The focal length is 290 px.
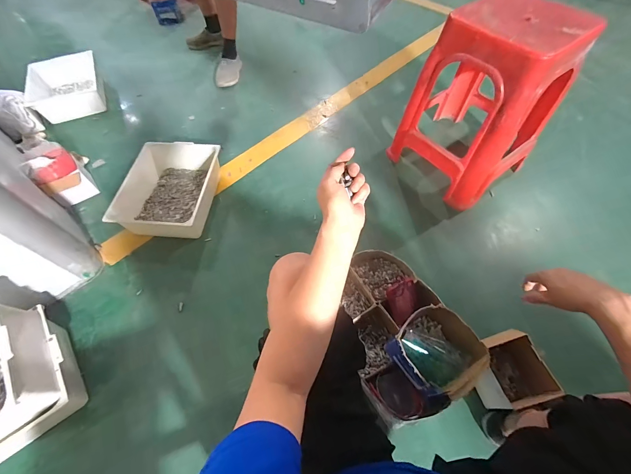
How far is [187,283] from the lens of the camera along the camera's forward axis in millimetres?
870

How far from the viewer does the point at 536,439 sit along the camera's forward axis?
0.396 meters

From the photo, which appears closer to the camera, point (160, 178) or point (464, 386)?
point (464, 386)

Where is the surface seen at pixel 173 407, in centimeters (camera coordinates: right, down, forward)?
(-35.2, 42.3, 70.8)

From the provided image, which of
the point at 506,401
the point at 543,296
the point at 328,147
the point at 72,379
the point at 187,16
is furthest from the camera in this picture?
the point at 187,16

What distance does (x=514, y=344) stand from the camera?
70.5 cm

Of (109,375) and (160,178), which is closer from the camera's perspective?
(109,375)

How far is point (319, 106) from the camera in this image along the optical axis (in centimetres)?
131.4

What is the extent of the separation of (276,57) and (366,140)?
0.680 metres

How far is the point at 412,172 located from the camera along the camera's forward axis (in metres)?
1.135

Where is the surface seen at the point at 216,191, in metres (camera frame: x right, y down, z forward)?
(-0.368, -0.167, 1.057)

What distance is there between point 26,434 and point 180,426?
302 mm

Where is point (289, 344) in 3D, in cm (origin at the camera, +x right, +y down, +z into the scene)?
(-3.0, 12.3, 32.8)

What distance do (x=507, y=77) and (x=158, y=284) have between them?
1.101m

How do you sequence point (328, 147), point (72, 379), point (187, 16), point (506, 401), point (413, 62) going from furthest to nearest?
point (187, 16) > point (413, 62) > point (328, 147) > point (72, 379) > point (506, 401)

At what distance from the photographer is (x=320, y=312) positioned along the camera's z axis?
349mm

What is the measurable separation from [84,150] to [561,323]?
1.862 meters

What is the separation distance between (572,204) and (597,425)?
97.2 centimetres

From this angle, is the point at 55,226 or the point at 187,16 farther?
the point at 187,16

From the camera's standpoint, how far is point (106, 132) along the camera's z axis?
48.75 inches

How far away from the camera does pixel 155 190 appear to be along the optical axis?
1075mm

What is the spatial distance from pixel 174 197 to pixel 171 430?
73.0cm

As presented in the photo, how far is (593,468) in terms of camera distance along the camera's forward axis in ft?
1.159
